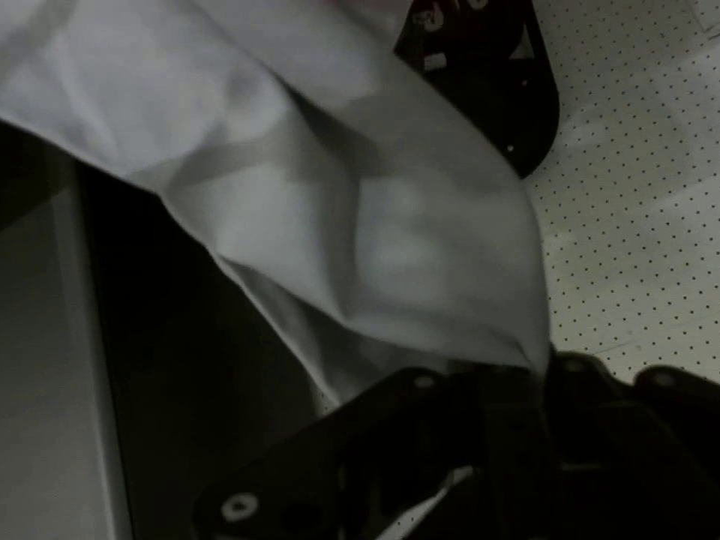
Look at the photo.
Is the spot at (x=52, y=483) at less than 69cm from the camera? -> Yep
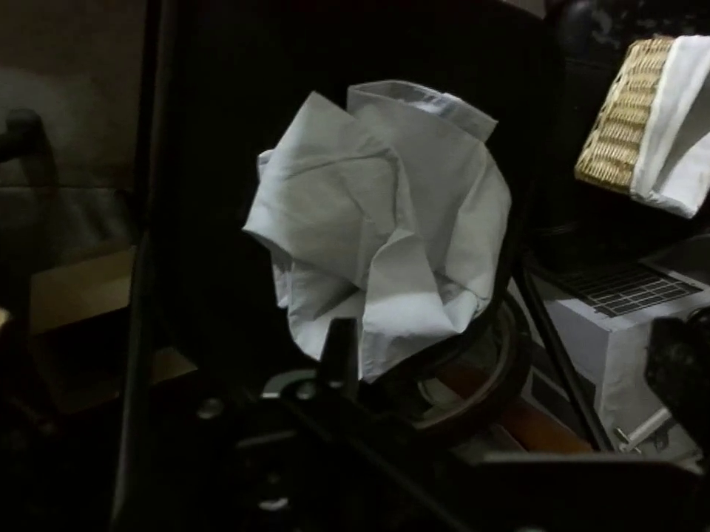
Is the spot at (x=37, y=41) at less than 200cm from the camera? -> Yep
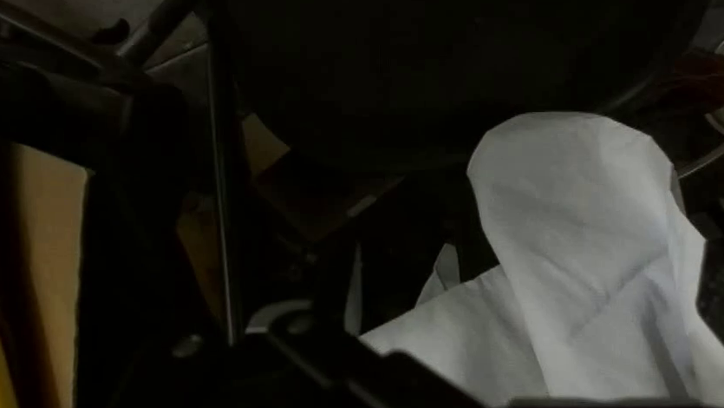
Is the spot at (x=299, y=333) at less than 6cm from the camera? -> Nope
